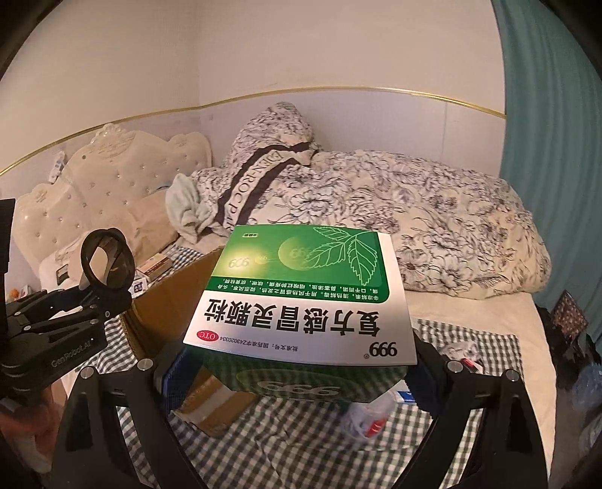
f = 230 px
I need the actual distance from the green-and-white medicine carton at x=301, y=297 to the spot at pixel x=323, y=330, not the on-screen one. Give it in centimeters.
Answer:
1.7cm.
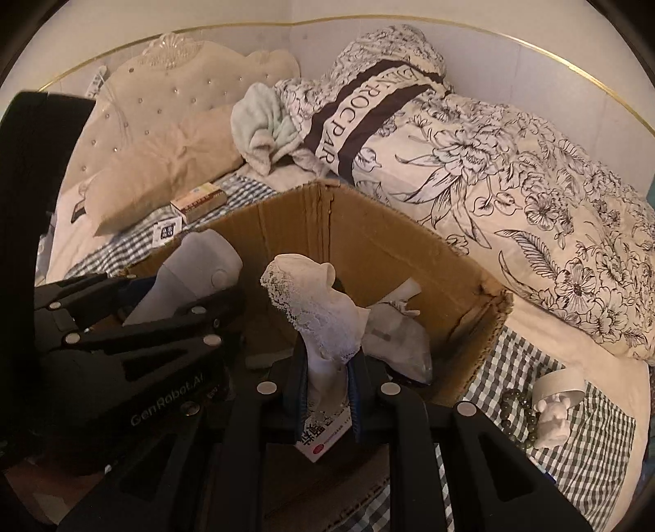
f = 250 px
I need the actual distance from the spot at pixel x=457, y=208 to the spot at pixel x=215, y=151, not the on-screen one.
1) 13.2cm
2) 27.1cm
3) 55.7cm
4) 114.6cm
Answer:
3
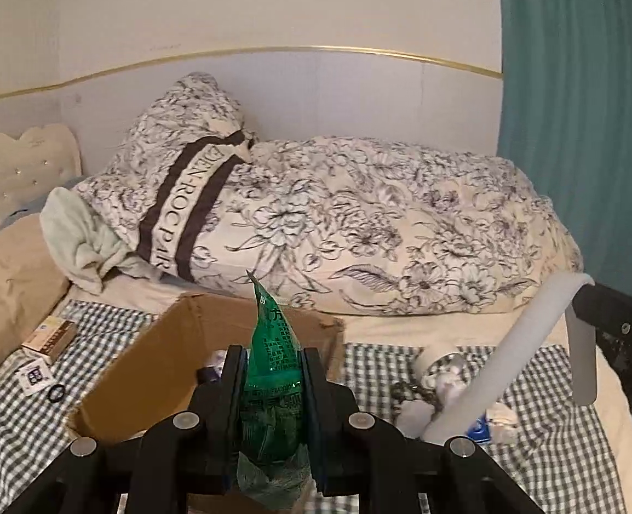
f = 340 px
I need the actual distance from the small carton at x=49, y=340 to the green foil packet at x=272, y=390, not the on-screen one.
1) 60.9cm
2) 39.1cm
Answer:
1
